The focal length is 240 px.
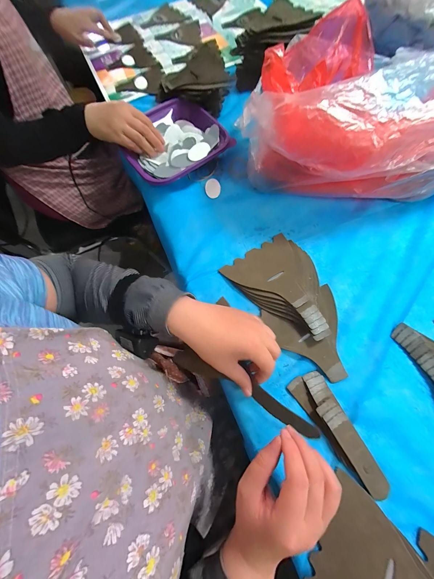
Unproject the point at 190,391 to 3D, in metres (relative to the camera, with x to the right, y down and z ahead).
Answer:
(-0.041, 0.157, 0.373)

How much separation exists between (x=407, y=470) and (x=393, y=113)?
1.436 feet

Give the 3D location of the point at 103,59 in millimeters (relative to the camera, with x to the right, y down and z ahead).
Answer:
(-309, -625, 658)

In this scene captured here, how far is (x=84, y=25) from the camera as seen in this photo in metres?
0.654

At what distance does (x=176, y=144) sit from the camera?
1.560 feet

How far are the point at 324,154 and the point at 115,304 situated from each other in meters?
0.355

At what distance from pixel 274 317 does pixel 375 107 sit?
302 millimetres

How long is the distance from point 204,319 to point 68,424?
15.8 cm

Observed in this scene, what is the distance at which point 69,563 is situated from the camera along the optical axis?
0.151 meters

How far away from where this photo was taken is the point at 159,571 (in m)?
0.193

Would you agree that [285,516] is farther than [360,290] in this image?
No

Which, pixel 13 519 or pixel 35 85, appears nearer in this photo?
pixel 13 519

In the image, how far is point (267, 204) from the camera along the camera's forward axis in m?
0.432

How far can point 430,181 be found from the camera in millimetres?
376

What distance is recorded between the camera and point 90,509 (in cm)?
16.9

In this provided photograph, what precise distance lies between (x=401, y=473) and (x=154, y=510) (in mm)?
286

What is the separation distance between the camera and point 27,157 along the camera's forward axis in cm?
49.9

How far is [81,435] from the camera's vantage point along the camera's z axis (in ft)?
0.639

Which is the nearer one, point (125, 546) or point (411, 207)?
point (125, 546)

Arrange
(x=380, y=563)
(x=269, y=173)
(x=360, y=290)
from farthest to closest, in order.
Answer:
(x=269, y=173) → (x=360, y=290) → (x=380, y=563)

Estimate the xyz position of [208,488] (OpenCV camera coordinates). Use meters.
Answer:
(-0.013, 0.293, 0.357)

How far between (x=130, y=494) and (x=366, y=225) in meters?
0.481

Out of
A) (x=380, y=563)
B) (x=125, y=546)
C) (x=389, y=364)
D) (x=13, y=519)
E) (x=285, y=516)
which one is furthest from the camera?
(x=389, y=364)
